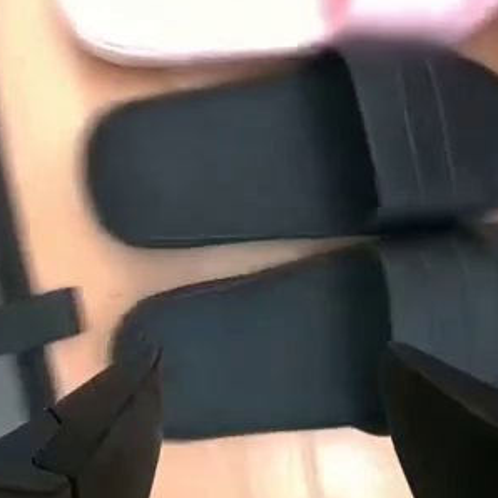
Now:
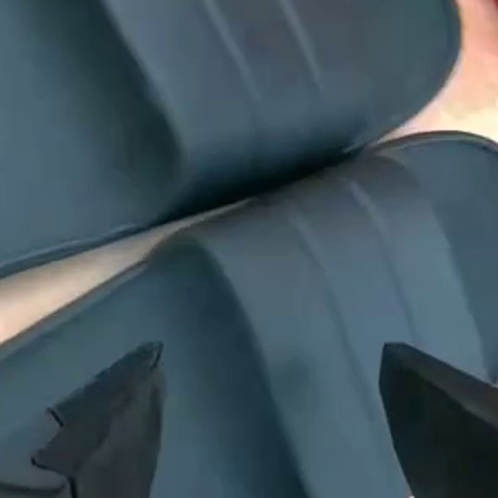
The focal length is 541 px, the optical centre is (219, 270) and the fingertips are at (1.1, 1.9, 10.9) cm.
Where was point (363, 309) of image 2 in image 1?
[443, 316]
